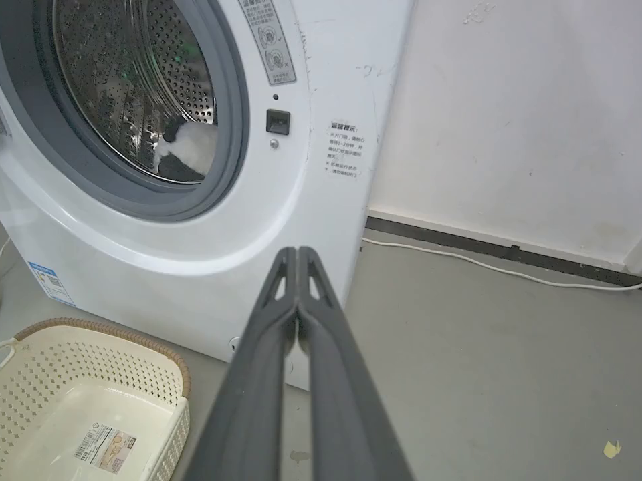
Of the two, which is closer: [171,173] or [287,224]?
[287,224]

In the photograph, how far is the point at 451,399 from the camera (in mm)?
620

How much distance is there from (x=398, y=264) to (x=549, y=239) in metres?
0.369

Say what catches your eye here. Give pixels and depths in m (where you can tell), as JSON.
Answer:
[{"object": "white cable", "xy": [498, 267]}, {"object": "label", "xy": [103, 447], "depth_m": 0.483}]

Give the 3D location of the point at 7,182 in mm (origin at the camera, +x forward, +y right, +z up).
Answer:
(435, -470, 88)

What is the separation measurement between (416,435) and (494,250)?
537 millimetres

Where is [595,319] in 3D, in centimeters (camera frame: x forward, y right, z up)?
(79.2, 62.7, -18.2)

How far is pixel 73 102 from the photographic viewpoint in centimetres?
43.9

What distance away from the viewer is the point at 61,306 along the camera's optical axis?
655 millimetres

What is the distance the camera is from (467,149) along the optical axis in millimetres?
779

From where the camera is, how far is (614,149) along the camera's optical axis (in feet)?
2.311

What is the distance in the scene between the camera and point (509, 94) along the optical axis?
0.692 meters

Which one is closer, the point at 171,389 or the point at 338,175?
the point at 338,175

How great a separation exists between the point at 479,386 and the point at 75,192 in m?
0.768

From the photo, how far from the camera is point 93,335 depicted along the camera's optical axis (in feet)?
1.582

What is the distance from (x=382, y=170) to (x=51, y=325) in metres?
0.768

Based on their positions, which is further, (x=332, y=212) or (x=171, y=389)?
(x=171, y=389)

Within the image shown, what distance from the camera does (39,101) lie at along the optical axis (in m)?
0.387
